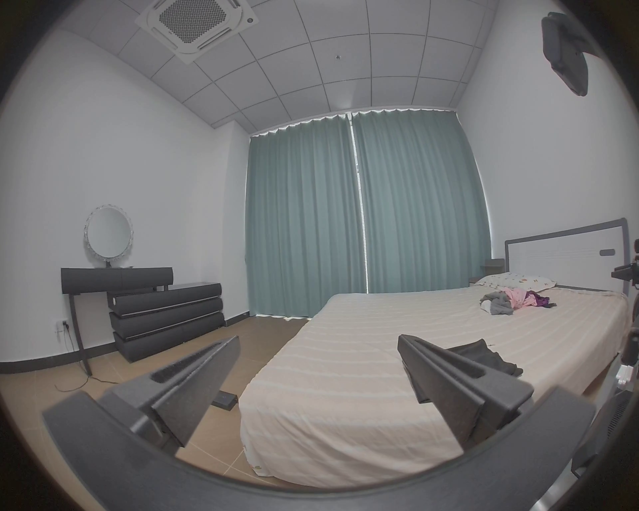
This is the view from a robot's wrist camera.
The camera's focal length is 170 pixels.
The surface at (322, 315) closer than 2.1 ft to the lens? nope
does the surface at (333, 356) exceed 1 ft in distance from the camera yep
Is the surface at (238, 325) more than 3 ft from where the picture was taken? yep
What distance is the surface at (432, 260) from the camera at? Tell me briefly. Around 6.0 ft.
does the camera sit more than 5 ft from the surface at (257, 173) yep
Compute the depth of the surface at (196, 194) in camera coordinates. Answer in a sentence. It's 6.3 ft away.
Give me the range from the camera to the surface at (332, 333). Tell me briefly. 2.5 ft or so.
